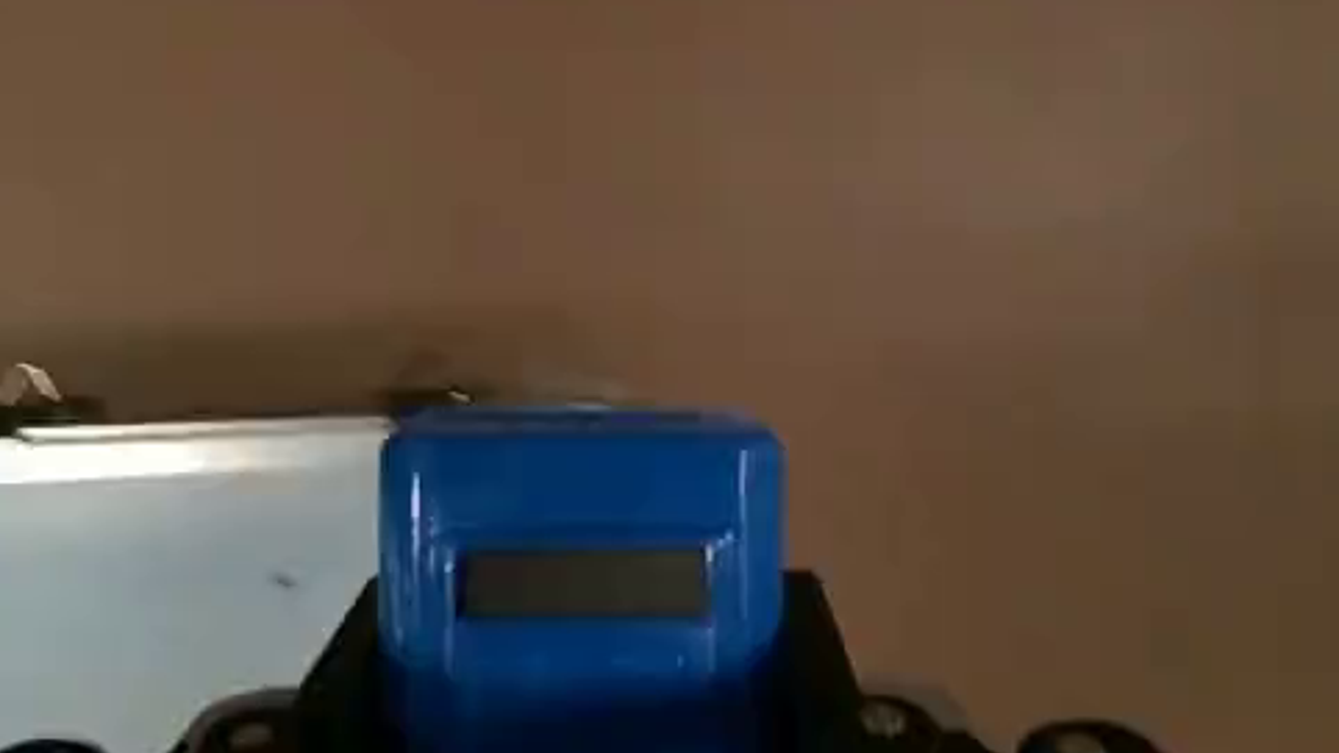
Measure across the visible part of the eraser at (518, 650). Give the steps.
Actual span ≈ 4.7 cm
Endpoints: (381, 650), (770, 650)
Span in the image = 770 - 381 = 389 px
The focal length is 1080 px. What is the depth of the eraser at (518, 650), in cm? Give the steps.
Depth = focal length * actual span / span in the image = 1080 * 4.7 / 389 = 13.0 cm
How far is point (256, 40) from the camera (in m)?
0.319
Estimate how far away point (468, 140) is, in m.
0.322
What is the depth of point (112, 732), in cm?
30.3
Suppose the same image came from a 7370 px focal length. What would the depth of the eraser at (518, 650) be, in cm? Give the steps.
Depth = focal length * actual span / span in the image = 7370 * 4.7 / 389 = 89.0 cm
